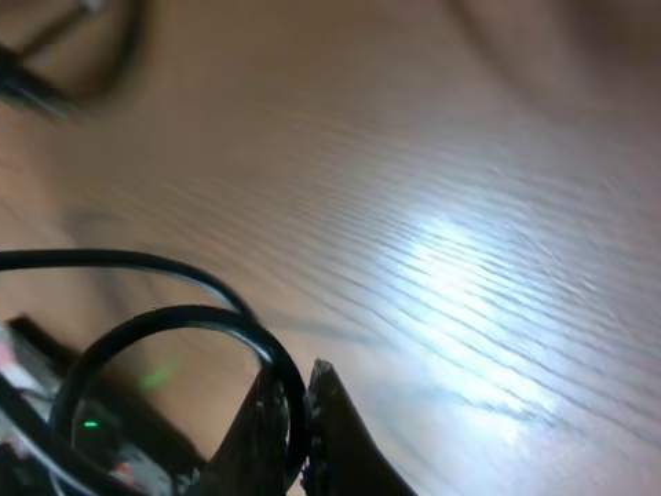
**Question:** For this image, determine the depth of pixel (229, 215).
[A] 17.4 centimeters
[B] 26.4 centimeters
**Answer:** B

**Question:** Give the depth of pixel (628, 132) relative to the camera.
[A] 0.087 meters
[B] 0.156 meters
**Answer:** B

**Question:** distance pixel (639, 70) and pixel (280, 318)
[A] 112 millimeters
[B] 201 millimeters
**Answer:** B

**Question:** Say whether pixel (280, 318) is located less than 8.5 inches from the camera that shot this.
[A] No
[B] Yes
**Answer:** A

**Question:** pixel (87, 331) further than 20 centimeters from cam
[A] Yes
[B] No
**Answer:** A

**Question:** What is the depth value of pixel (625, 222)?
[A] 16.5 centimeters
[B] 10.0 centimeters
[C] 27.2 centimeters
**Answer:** A

